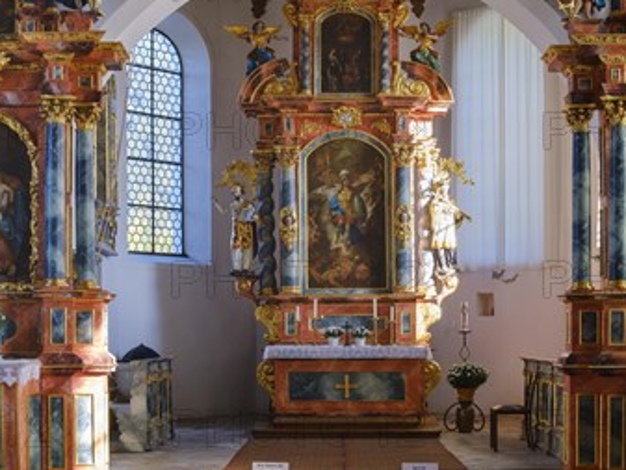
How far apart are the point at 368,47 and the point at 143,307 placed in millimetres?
4664

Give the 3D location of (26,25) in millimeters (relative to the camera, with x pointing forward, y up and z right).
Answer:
(12266, 1842, -2510)

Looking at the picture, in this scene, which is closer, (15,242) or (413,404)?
(15,242)

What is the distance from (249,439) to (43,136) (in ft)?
18.2

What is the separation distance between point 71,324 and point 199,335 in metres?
7.63

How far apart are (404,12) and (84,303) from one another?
22.9ft

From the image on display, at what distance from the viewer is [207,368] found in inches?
779

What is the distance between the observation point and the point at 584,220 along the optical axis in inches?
497

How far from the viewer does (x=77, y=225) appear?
1239cm

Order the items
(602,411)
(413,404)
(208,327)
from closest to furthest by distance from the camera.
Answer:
(602,411) < (413,404) < (208,327)

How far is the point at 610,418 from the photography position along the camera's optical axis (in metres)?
12.0

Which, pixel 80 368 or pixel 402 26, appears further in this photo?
pixel 402 26

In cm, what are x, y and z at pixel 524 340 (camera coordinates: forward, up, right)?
(1909, -145, 290)

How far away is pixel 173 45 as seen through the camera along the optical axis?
2041 cm

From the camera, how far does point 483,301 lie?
64.2 feet

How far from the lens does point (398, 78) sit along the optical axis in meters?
17.5

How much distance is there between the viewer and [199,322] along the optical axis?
19786 millimetres

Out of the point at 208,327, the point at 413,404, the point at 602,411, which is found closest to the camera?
the point at 602,411

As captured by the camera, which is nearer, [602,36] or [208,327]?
[602,36]

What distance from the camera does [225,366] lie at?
20004mm

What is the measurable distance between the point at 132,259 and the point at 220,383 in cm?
231

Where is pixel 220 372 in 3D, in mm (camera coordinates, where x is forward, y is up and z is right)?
(19947, -1948, -1316)

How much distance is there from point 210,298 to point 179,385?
1325 millimetres
